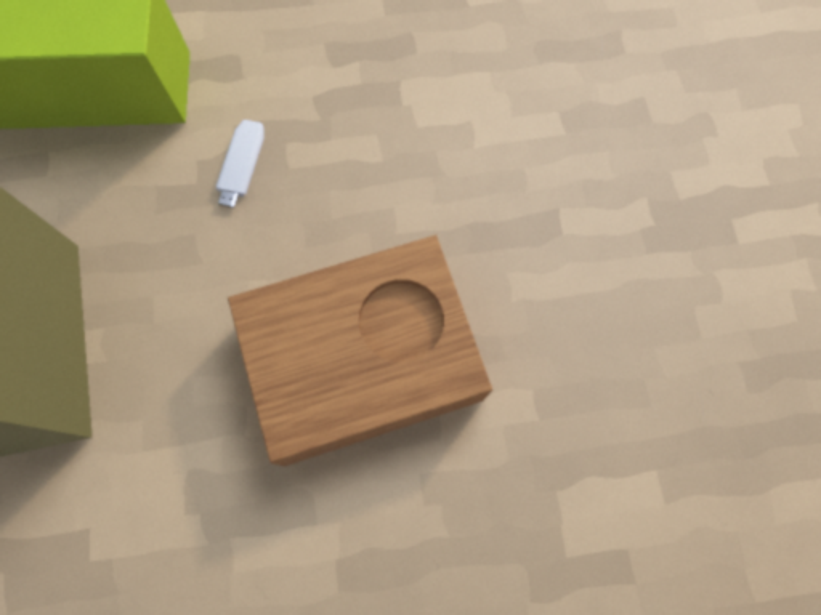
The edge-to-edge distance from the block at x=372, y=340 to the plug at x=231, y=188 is 52 mm.
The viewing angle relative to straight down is 16°.
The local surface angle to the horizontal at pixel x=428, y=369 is 0°.
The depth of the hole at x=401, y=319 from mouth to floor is 5 mm.
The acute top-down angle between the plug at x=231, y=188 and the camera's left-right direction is 78°.
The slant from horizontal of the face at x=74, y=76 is 90°.
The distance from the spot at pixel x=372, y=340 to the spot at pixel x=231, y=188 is 104 mm.
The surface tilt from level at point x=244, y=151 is 2°.
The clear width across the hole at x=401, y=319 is 34 mm.
